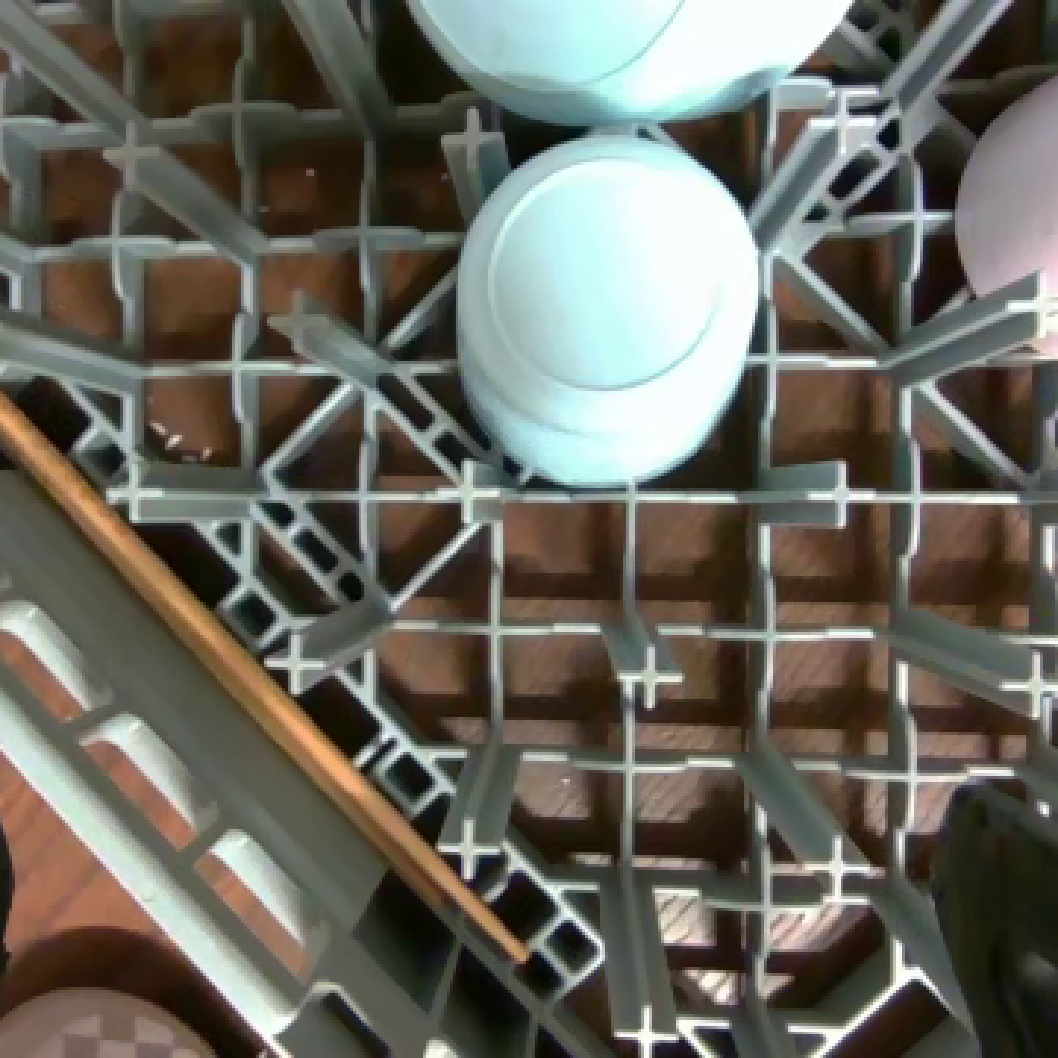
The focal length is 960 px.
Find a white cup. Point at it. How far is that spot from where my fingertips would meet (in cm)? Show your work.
Where the fingertips would meet: at (447, 875), depth: about 9.5 cm
White cup: at (612, 254), depth: about 17.8 cm
Ahead = object depth - fingertip depth = 17.8 - 9.5 = 8.3 cm
Right of the fingertips: about 3.1 cm
Down from the fingertips: about -8.5 cm
Distance = sqrt(ahead^2 + right^2 + down^2) = sqrt(8.3^2 + 3.1^2 + (-8.5)^2) = 12.3 cm
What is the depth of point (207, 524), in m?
0.286
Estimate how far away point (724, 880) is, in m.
0.278
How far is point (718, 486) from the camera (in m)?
0.279
